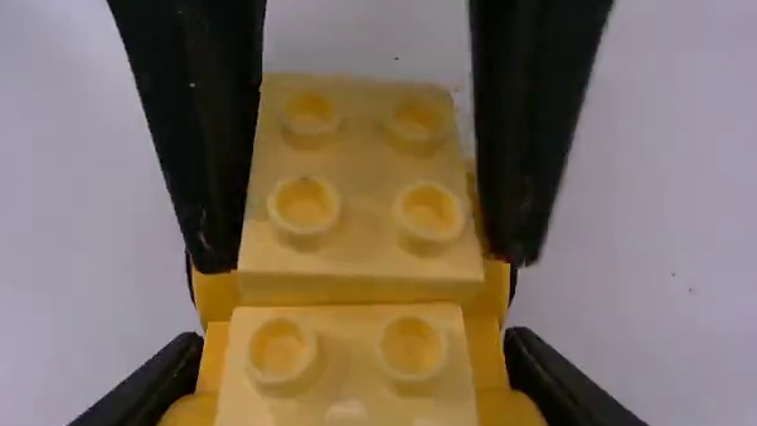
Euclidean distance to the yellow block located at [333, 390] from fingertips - 1.4 inches.
